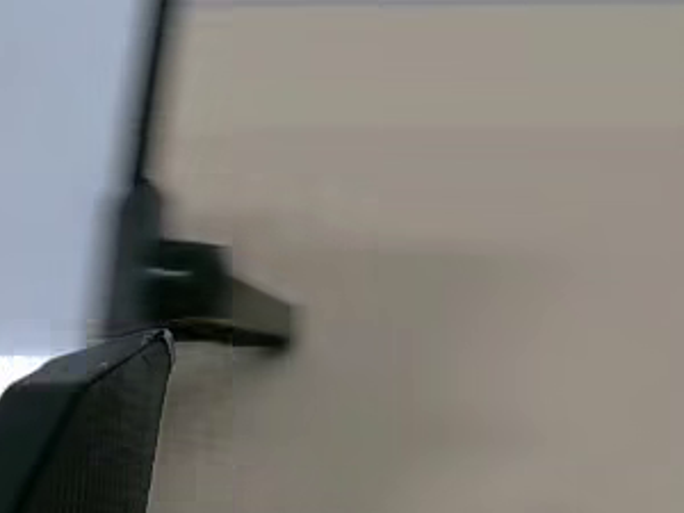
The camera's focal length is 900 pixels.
Which is the far one, point (33, 5) or point (147, 457)? Tell me briefly.
My answer is point (33, 5).
What's the distance to point (133, 375) from the camera position? Tell me briefly.
I'd say 3.5 inches.
Okay, point (28, 33) versus point (292, 409): which one's closer to the camera? Tell me briefly.
Point (28, 33) is closest.
